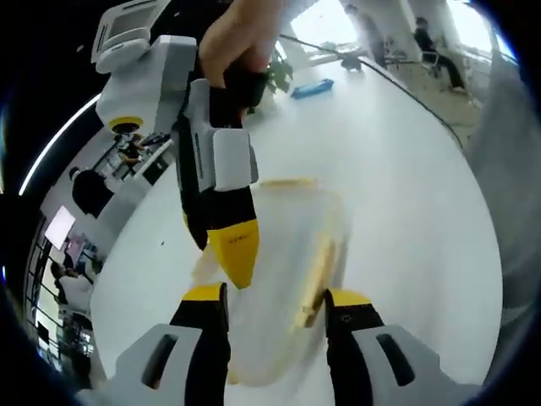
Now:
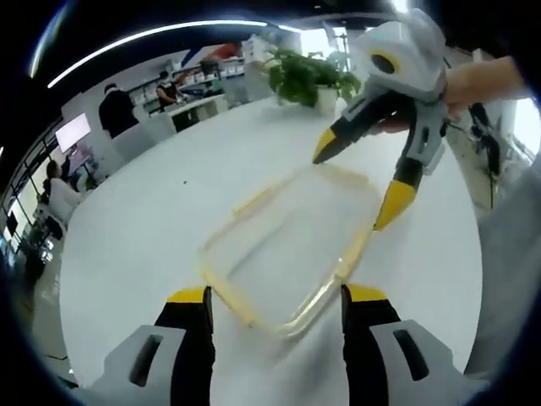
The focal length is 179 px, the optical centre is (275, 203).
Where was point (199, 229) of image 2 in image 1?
[184, 285]
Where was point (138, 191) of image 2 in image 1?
[132, 265]
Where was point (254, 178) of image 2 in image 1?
hidden
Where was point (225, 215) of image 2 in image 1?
[199, 264]
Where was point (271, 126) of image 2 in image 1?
hidden
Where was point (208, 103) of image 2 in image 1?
[169, 146]
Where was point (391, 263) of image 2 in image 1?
[369, 256]
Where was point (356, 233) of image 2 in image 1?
[320, 236]
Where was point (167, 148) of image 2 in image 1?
[143, 211]
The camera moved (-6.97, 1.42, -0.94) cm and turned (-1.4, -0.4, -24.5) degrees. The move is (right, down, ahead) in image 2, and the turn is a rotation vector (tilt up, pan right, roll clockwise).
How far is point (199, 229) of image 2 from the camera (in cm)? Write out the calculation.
Same point in image 1: (184, 285)
Lens distortion: too large to triangulate
Estimated depth ≈ 25.1 cm
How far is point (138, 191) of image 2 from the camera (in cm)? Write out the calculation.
Same point in image 1: (132, 265)
Lens distortion: too large to triangulate
Estimated depth ≈ 38.4 cm
